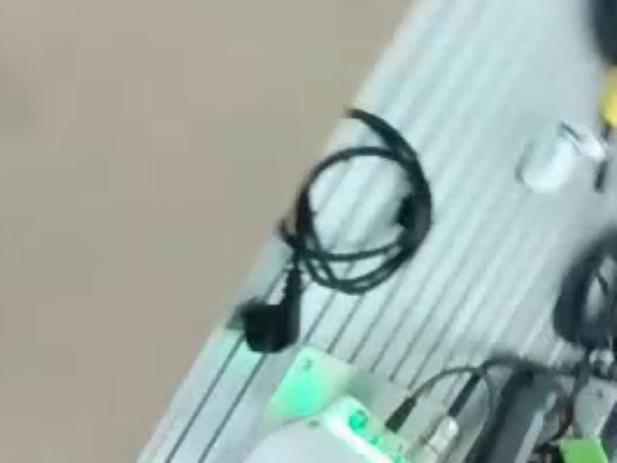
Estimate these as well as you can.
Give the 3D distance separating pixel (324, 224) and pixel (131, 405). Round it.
10 in
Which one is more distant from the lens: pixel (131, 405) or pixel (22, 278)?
pixel (131, 405)
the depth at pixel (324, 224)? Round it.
25 in
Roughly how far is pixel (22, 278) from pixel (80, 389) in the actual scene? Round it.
3 in
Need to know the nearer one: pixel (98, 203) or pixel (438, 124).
pixel (98, 203)
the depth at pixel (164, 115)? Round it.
15 in
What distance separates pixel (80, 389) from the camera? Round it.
16 in
